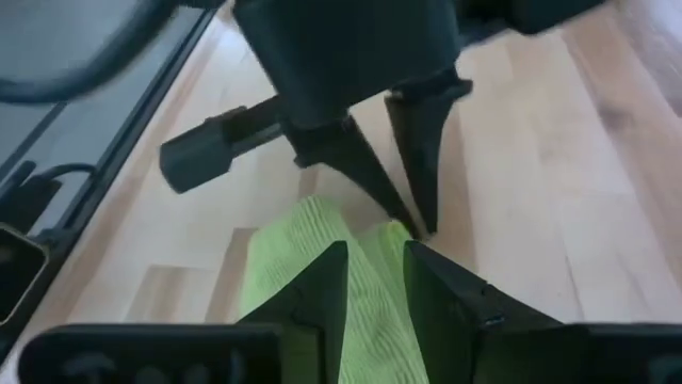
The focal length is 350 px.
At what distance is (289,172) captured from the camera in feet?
0.726

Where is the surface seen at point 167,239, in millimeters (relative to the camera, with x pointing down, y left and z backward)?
(27, 101, -201)

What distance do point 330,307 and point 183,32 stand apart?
36.6 centimetres

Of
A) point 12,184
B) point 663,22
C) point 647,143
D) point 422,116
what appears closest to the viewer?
point 422,116

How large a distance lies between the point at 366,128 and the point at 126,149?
17.4 centimetres

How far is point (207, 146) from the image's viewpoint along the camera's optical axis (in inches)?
5.20

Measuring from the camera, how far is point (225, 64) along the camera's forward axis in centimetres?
30.1

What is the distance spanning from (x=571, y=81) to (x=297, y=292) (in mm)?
263

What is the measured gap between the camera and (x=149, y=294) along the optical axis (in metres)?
0.182

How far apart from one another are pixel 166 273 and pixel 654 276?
24.3 centimetres

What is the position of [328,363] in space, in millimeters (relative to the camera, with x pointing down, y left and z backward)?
(32, 2, -65)

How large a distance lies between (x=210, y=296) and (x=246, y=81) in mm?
179

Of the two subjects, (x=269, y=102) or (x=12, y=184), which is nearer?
(x=269, y=102)

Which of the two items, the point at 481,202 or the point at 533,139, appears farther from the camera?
the point at 533,139

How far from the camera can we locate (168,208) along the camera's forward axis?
0.214 m

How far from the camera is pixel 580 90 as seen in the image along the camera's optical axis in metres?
0.236

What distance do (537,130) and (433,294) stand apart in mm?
184

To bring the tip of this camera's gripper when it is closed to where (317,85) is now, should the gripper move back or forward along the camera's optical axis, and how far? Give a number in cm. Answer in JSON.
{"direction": "back", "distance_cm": 2.0}

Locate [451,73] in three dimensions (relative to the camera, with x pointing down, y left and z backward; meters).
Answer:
(-0.048, -0.044, -0.137)

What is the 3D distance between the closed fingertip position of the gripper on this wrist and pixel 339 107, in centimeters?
4.6

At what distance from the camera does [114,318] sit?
0.577 ft

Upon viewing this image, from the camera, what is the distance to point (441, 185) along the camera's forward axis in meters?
0.202

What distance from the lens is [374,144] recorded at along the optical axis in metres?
0.227

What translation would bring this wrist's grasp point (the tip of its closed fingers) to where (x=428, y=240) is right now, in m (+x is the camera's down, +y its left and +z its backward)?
(0.006, -0.036, -0.074)

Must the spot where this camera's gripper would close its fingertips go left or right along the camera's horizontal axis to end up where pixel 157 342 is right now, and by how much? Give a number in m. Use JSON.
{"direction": "left", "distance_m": 0.029}

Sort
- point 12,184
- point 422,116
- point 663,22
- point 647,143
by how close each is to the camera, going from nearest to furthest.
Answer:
point 422,116
point 12,184
point 647,143
point 663,22

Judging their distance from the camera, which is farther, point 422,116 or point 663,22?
point 663,22
